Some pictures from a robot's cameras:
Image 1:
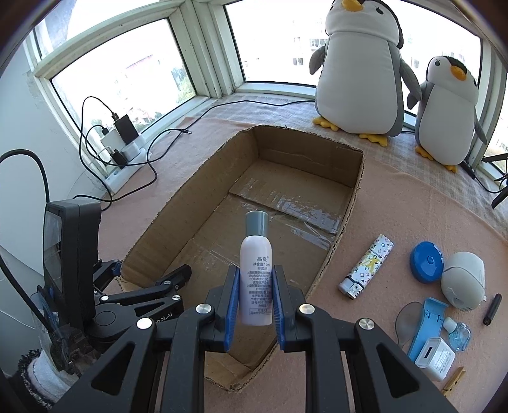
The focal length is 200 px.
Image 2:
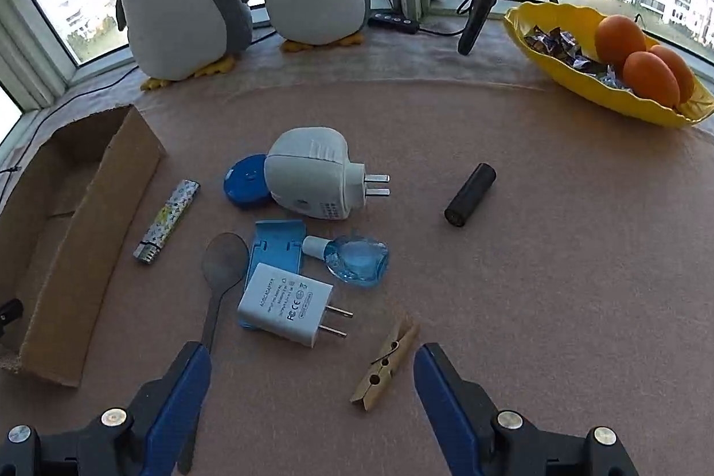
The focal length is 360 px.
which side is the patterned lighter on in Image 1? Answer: right
